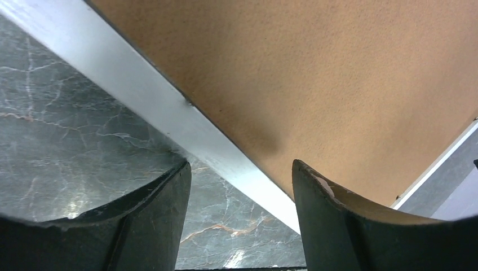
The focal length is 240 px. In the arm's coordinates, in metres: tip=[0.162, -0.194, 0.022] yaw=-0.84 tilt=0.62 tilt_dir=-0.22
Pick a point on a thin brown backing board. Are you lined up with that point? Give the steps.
Thin brown backing board: pixel (332, 83)
Going straight down, the gripper lands at: (229, 156)
Gap right in the image: about 0.077 m
Gap up in the image: about 0.038 m
Image right, in the arm's axes = (cos(yaw), sin(yaw)) = (cos(-0.84), sin(-0.84)) = (0.667, -0.745)
Image up, in the arm's axes = (-sin(yaw), cos(yaw)) = (0.745, 0.667)
Move = gap right * image right + gap up * image up = 0.077 * (0.667, -0.745) + 0.038 * (0.745, 0.667) = (0.080, -0.032) m
Goal = tip + move = (0.162, -0.194) + (0.080, -0.032) = (0.242, -0.226) m
Distance to move = sqrt(0.080^2 + (-0.032)^2) = 0.086 m
Lined up (within 0.02 m)? 0.086 >= 0.02, so no
